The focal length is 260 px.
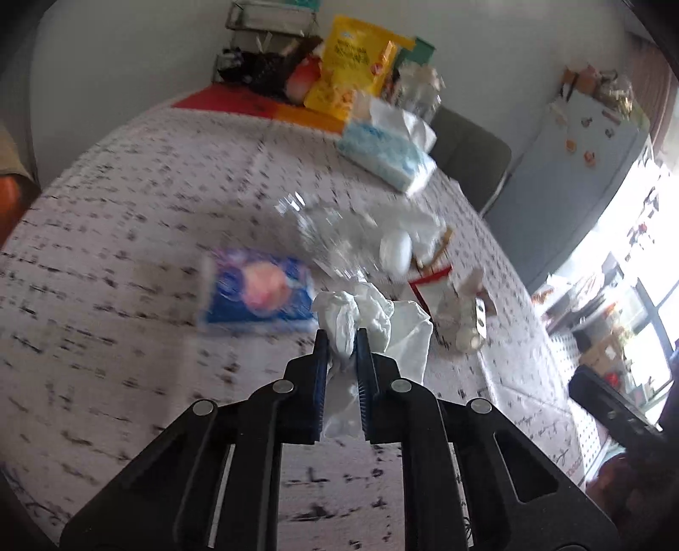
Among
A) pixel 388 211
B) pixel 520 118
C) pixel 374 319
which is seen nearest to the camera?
pixel 374 319

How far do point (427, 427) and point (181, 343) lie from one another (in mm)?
137

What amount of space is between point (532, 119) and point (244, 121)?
4.216ft

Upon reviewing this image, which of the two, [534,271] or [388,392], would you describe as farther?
[534,271]

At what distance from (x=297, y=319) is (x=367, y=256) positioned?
71 millimetres

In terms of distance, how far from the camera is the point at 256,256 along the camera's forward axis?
17.0 centimetres

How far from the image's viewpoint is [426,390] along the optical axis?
0.07 metres

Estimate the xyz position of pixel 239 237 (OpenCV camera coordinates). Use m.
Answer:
(-0.081, -0.028, 0.202)

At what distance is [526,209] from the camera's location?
100.3 cm

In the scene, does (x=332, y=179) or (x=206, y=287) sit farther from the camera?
(x=332, y=179)

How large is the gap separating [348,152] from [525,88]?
1.11 metres

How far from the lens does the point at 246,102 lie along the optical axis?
48.3 centimetres

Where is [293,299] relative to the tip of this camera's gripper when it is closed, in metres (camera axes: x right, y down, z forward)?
(-0.028, -0.017, 0.030)

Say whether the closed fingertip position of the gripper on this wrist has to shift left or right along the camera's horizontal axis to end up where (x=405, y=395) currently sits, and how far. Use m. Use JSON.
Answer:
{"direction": "right", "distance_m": 0.021}

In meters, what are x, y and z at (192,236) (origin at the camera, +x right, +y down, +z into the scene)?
(-0.118, -0.028, 0.185)

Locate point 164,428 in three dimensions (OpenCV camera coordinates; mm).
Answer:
(-90, 81, 94)

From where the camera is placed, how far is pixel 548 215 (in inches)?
34.98

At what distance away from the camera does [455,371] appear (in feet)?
0.61

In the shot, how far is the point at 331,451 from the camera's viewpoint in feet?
0.39

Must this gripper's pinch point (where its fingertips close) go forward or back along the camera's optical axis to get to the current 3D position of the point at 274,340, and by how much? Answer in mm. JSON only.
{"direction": "forward", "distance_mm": 25}

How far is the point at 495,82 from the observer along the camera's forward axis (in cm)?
73.5

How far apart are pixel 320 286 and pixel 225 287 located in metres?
0.07

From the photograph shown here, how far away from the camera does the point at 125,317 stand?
122 millimetres

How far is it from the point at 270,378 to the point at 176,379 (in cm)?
5.5

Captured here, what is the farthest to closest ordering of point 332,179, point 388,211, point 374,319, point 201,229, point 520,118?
point 520,118 → point 332,179 → point 388,211 → point 201,229 → point 374,319

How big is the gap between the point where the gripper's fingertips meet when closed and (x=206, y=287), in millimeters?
84

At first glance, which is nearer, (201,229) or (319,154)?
(201,229)
